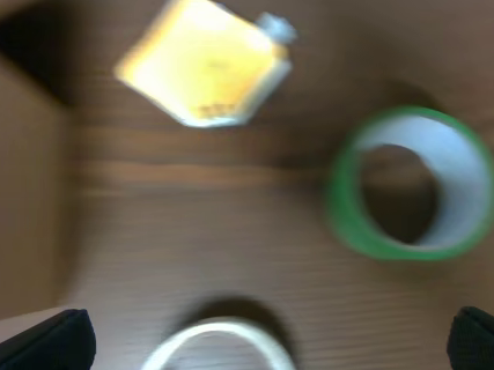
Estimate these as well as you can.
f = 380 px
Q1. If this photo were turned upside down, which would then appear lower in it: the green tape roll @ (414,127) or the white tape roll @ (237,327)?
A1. the green tape roll

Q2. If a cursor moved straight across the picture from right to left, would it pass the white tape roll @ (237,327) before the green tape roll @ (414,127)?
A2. no

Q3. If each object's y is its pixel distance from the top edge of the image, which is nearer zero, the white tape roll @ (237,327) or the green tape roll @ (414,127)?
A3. the green tape roll

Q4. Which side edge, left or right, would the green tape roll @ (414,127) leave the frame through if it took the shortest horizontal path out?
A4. right

